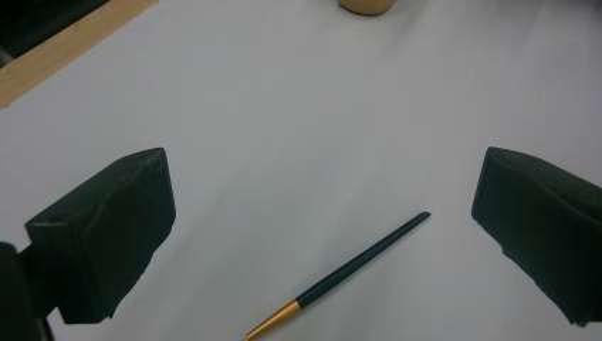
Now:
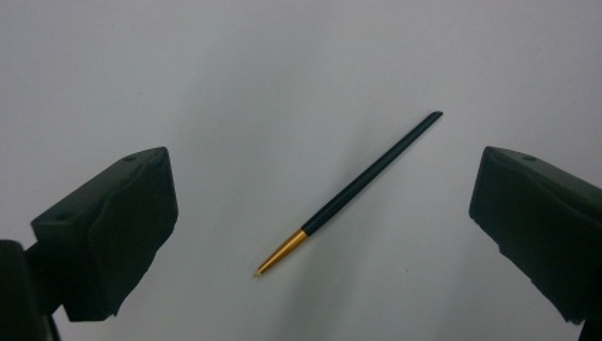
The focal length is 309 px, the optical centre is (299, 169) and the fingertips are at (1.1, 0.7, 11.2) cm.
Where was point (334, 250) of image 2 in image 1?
[328, 325]
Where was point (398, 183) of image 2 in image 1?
[389, 271]
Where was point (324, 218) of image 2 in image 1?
[318, 292]
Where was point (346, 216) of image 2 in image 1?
[338, 294]
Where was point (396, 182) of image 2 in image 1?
[389, 269]
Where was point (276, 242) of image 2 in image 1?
[268, 311]
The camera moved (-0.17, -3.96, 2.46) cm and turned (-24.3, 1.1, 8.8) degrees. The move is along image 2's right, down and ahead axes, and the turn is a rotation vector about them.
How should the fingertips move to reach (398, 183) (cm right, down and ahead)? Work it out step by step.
In image 1: (389, 271)
Lens distortion: small
Without the rotation = (389, 271) rotated by (24.3, -1.1, -8.8) degrees = (383, 123)
Shift in y = 123 - 183 = -60 px
Pixels from centre = 123 - 169 = -46 px
Depth = (focal length * move down - pixels from centre * move ahead) / shift = (309 * (-3.96) - (-46) * 2.46) / (-60) = (-1223.64 - (-113.16)) / (-60) = -1110.48 / (-60) = 18.5 cm
Right of the camera = (x - centre x) * depth / focal length = (398 - 299) * 18.5 / 309 = 5.9 cm
Down from the camera = (y - centre y) * depth / focal length = (183 - 169) * 18.5 / 309 = 0.8 cm
Offset = (right, down, depth) - fingertips = (5.9, 0.8, 18.5) - (1.1, 0.7, 11.2) = (4.8, 0.1, 7.3) cm
Would closing now pinch that exact spot? no
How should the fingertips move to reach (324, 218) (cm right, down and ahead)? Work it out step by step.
In image 1: (318, 292)
Lens distortion: small
Without the rotation = (318, 292) rotated by (24.3, -1.1, -8.8) degrees = (318, 152)
Shift in y = 152 - 218 = -66 px
Pixels from centre = 152 - 169 = -17 px
Depth = (focal length * move down - pixels from centre * move ahead) / shift = (309 * (-3.96) - (-17) * 2.46) / (-66) = (-1223.64 - (-41.82)) / (-66) = -1181.82 / (-66) = 17.9 cm
Right of the camera = (x - centre x) * depth / focal length = (324 - 299) * 17.9 / 309 = 1.4 cm
Down from the camera = (y - centre y) * depth / focal length = (218 - 169) * 17.9 / 309 = 2.8 cm
Offset = (right, down, depth) - fingertips = (1.4, 2.8, 17.9) - (1.1, 0.7, 11.2) = (0.3, 2.1, 6.7) cm
Would closing now pinch that exact spot? no
